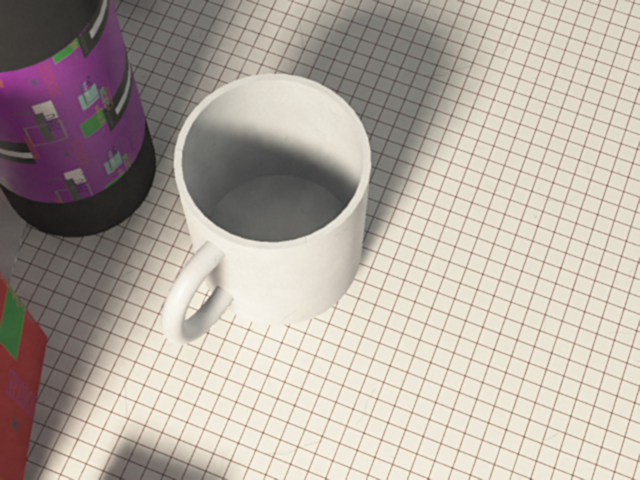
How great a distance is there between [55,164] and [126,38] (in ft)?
0.454

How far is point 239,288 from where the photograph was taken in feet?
1.569

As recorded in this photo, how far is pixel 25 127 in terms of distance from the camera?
0.428 meters

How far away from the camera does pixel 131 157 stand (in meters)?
0.496

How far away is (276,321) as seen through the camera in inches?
20.08

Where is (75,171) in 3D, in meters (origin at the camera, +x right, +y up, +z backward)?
(-0.105, 0.029, -0.470)

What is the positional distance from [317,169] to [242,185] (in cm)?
4.0

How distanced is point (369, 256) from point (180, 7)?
17.3 centimetres

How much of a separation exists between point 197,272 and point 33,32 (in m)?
0.115

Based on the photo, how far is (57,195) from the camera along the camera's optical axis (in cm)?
48.6

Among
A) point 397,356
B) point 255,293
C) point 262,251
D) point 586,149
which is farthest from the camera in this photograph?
point 586,149

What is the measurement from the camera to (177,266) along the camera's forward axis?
52.6 cm

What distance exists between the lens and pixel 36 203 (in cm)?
49.6

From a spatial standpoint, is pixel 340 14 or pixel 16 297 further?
pixel 340 14

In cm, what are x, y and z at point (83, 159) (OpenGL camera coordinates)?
(-10.0, 3.4, -46.4)

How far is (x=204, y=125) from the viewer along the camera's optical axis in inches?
18.26

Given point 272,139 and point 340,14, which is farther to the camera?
point 340,14

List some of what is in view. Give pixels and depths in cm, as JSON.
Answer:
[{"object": "mug", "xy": [268, 191], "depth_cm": 53.7}]
